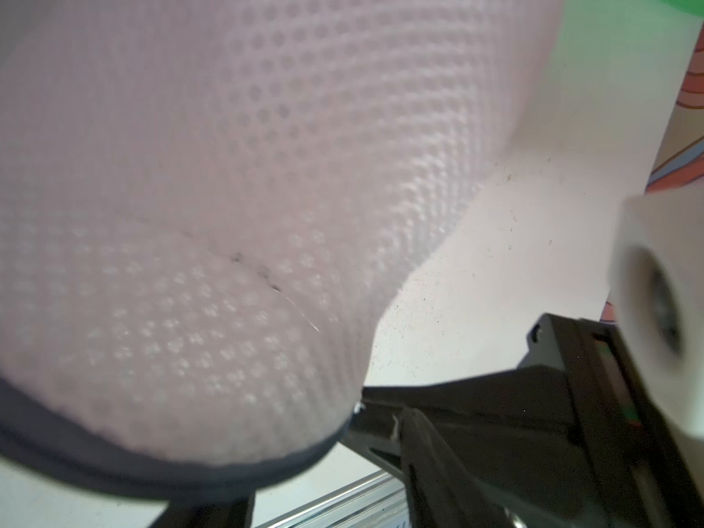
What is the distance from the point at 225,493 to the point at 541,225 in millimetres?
407

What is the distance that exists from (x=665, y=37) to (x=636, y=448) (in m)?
0.504

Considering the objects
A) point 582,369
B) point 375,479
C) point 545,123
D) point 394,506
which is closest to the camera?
point 582,369

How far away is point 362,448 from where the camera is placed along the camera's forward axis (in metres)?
0.124

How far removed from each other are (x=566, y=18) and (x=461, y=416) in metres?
0.359

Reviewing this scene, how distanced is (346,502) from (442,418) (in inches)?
12.41

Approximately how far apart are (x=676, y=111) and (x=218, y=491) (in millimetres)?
728

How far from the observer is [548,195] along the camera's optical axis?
359mm

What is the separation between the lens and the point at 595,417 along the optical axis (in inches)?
4.04

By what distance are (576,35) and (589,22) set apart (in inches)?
0.78

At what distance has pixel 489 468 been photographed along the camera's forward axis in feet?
0.321

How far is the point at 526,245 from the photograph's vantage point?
36.7 centimetres

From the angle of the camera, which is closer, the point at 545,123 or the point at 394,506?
the point at 545,123

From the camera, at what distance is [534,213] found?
0.356 m

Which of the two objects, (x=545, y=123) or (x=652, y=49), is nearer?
(x=545, y=123)

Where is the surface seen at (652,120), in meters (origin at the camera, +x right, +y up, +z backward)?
(0.397, 0.179, -0.423)

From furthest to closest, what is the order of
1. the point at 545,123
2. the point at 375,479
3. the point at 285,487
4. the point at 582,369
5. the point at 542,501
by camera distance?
1. the point at 375,479
2. the point at 545,123
3. the point at 285,487
4. the point at 582,369
5. the point at 542,501

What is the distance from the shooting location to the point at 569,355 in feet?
0.388

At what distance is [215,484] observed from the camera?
64 mm

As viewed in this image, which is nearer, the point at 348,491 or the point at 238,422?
the point at 238,422

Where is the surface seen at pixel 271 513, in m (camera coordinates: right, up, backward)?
(-0.082, -0.232, -0.293)

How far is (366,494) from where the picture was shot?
0.360 meters

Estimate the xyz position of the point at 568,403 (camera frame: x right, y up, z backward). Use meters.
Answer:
(0.072, -0.044, -0.106)
